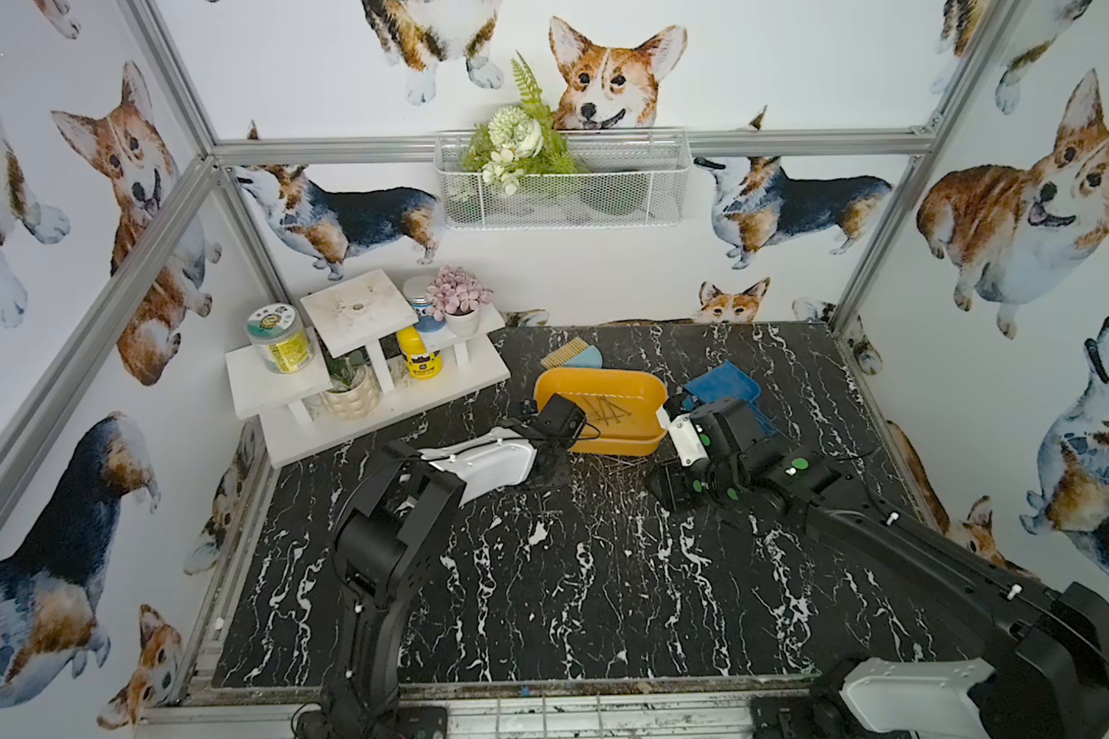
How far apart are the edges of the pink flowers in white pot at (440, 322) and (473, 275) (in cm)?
9.5
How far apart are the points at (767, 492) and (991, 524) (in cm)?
56.2
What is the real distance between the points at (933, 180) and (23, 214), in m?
1.29
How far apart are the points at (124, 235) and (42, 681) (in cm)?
53.4
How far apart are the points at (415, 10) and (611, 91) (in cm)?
31.0
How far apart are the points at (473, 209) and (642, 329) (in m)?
0.50
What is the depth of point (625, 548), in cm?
92.5
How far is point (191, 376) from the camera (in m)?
0.94
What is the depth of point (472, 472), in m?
0.60
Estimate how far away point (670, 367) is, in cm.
117.8
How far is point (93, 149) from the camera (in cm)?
70.7
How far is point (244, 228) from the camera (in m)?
1.03
